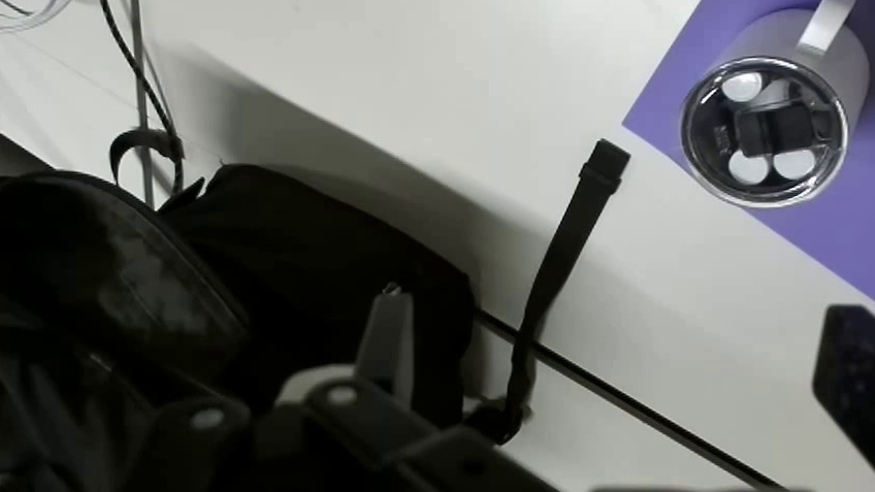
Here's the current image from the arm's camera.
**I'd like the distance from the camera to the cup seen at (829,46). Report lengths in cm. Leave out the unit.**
37.7

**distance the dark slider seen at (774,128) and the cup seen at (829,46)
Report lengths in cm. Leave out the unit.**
4.7

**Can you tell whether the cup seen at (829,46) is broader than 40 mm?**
Yes.

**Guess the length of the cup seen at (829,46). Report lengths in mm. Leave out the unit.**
115

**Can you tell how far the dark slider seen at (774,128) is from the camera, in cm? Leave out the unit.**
39.5

